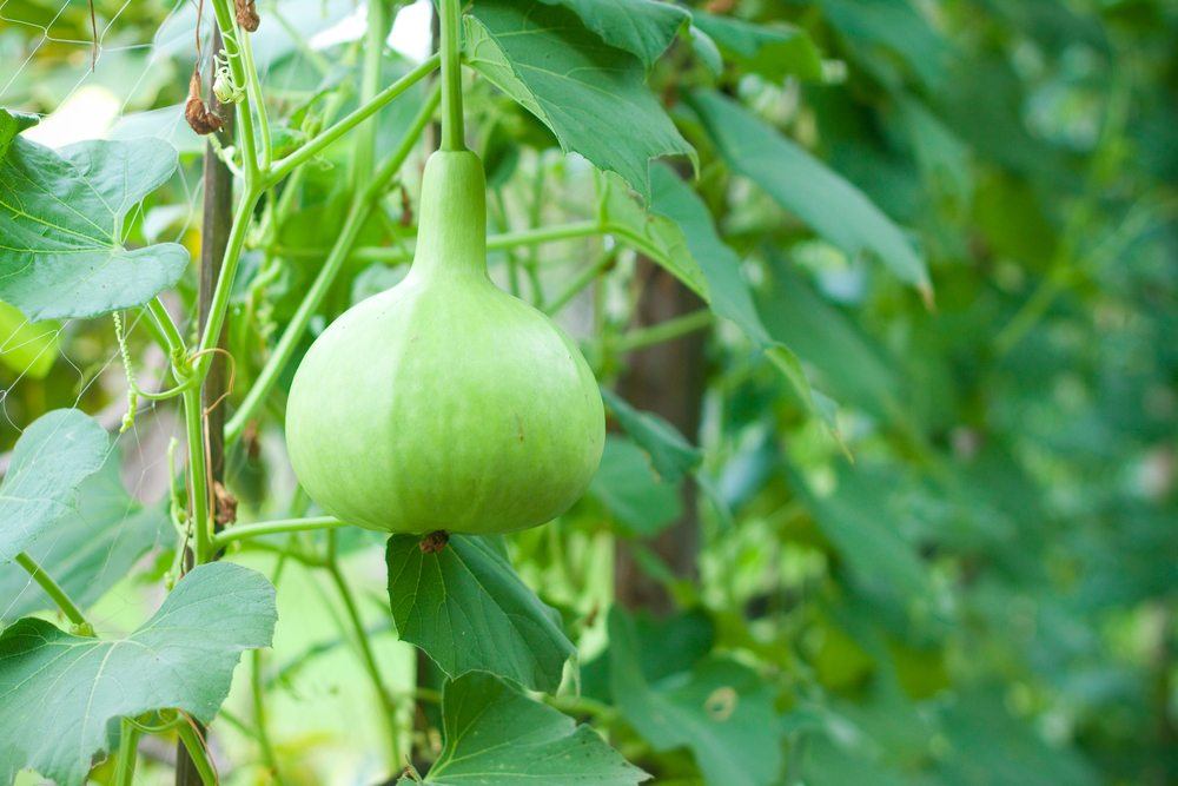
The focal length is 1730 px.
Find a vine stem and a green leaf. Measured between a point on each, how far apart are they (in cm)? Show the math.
Vine stem: pixel (328, 275), depth ≈ 93.7 cm
Green leaf: pixel (708, 271), depth ≈ 101.6 cm
Difference in the image plane ≈ 21.2 cm
Depth difference = 101.6 - 93.7 = 7.9 cm
Total distance = √(difference in the image plane² + depth difference²) = √(21.2² + 7.9²) = 22.6 cm
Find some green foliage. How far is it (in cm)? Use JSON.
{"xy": [474, 611], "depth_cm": 84.4}
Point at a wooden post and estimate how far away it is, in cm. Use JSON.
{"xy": [674, 403], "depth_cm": 152.6}
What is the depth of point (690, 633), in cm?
141.3
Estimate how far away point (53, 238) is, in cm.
80.4
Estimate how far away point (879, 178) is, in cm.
159.2
